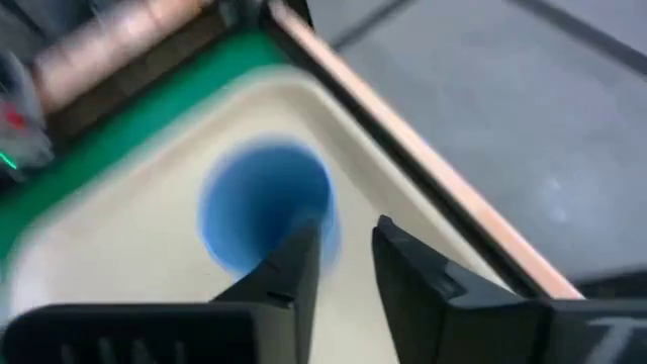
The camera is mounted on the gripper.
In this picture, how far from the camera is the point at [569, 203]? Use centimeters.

I'd say 82 centimeters.

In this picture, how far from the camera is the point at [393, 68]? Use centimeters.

I'd say 105 centimeters.

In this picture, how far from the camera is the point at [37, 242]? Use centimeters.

I'd say 31 centimeters.

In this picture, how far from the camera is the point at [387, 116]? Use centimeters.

I'd say 28 centimeters.

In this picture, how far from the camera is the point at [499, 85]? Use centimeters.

I'd say 96 centimeters.

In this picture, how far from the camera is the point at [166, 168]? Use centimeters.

I'd say 31 centimeters.

